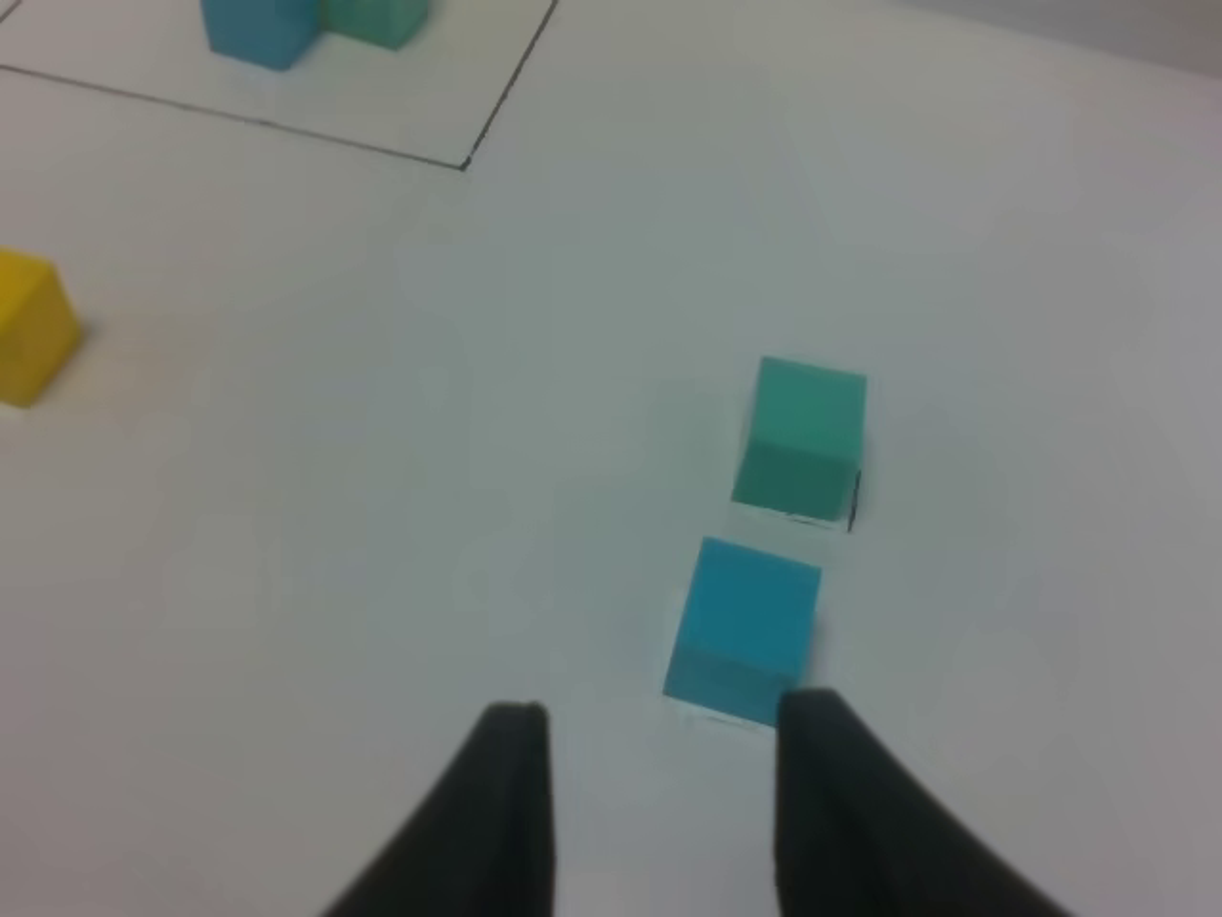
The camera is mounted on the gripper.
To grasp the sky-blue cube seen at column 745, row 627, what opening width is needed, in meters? My estimate is 0.040 meters.
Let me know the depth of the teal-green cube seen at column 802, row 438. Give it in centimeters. I'd estimate 40.5 centimeters.
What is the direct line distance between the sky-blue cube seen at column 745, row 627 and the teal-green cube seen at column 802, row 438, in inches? roughly 3.2 inches
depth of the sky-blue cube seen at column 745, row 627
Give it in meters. 0.355 meters or so.
